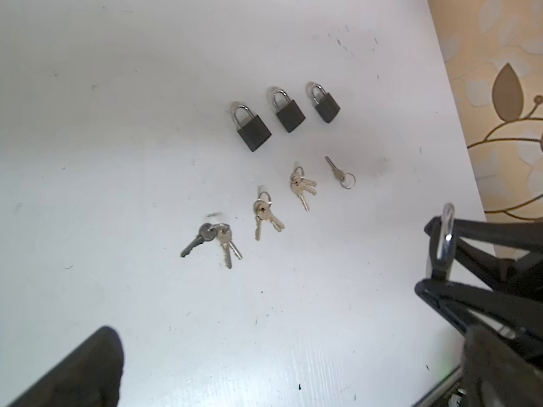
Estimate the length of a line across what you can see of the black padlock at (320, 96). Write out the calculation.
Real size ≈ 5.2 cm
Edge pixels: (312, 85), (334, 117)
Size in the image = √((334 - 312)² + (117 - 85)²) = 39 px
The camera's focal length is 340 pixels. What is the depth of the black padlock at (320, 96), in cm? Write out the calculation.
Depth = focal length × real size / size in the image = 340 × 5.2 / 39 = 45.3 cm
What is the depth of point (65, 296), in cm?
25.7
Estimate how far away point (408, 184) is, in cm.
54.6
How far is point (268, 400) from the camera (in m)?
0.329
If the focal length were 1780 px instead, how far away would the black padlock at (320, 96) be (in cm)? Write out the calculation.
Depth = focal length × real size / size in the image = 1780 × 5.2 / 39 = 237.3 cm
